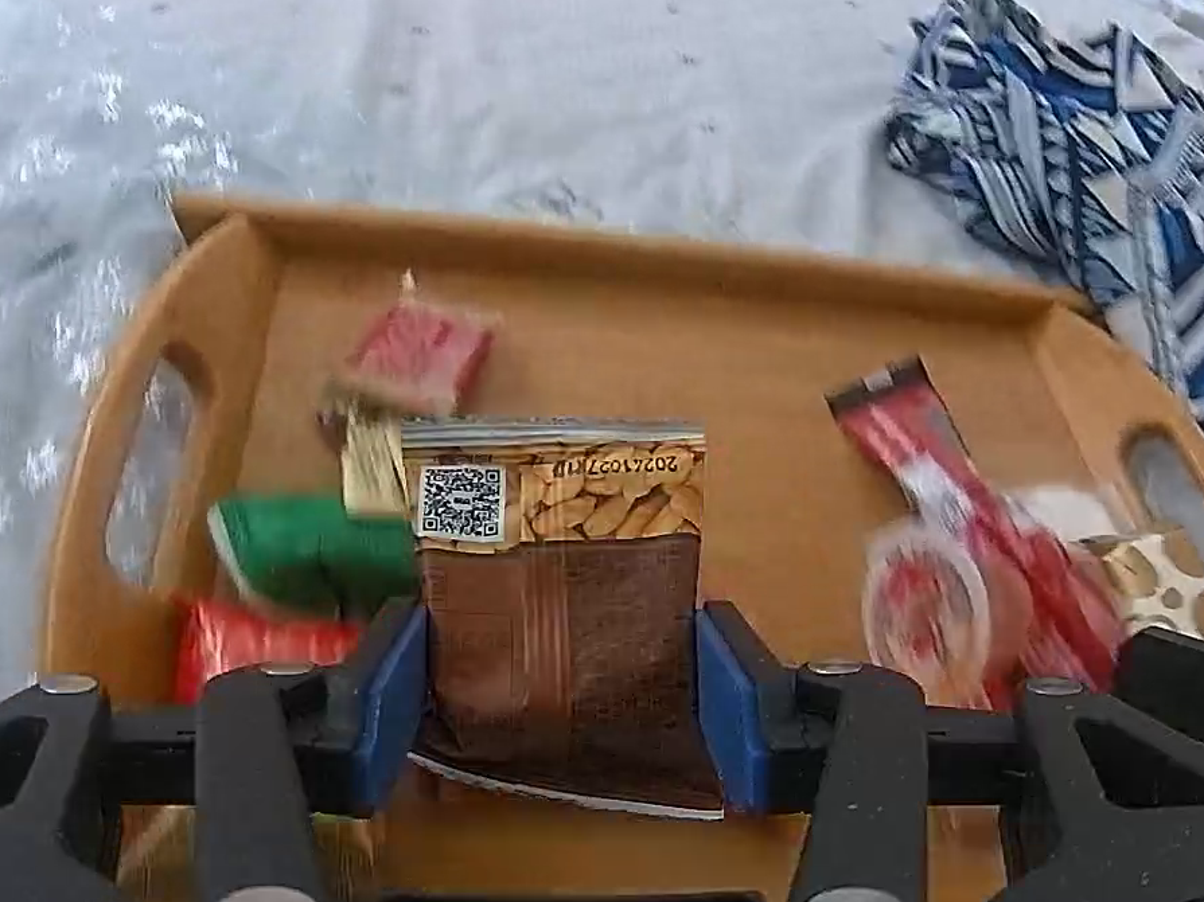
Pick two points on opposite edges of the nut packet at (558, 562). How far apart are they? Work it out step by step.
Actual size ≈ 6.3 cm
Edges: (551, 420), (572, 801)
Size in the image = √((572 − 551)² + (801 − 420)²) = 382 px
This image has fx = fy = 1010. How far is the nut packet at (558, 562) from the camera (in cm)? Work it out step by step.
Distance = focal length × actual size ÷ size in the image = 1010 × 6.3 ÷ 382 = 16.7 cm
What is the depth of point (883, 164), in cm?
49.3
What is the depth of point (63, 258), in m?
0.333
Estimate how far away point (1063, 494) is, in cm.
29.9
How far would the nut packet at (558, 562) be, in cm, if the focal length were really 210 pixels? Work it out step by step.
Distance = focal length × actual size ÷ size in the image = 210 × 6.3 ÷ 382 = 3.5 cm
